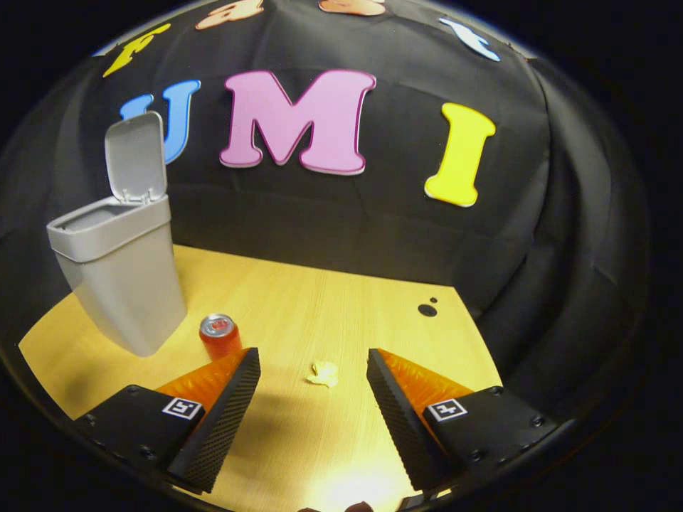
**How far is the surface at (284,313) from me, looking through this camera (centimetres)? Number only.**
46.3

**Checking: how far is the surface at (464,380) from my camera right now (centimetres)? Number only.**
33.6

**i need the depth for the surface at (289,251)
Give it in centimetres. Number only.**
62.3

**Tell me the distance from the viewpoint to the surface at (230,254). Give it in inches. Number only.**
25.4

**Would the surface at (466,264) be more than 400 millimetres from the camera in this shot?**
yep

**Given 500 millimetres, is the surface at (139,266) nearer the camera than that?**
yep

